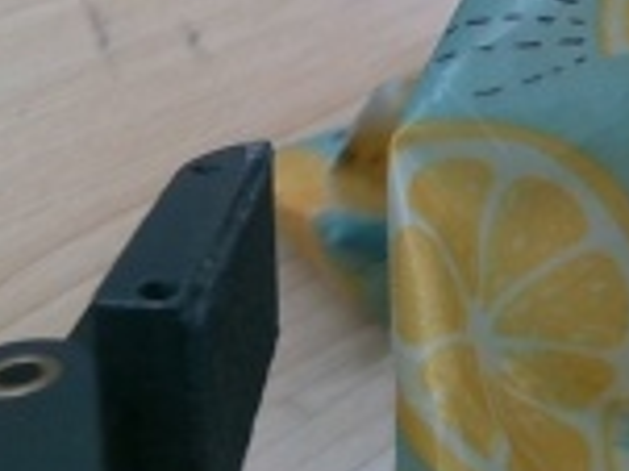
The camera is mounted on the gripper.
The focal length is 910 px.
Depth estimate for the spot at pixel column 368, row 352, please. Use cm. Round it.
18cm
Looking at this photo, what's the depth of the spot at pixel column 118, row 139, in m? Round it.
0.21m
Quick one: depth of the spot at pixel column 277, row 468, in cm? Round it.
17cm
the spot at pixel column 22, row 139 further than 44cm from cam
no
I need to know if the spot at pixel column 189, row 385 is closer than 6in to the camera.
yes
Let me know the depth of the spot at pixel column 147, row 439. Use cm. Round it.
8cm
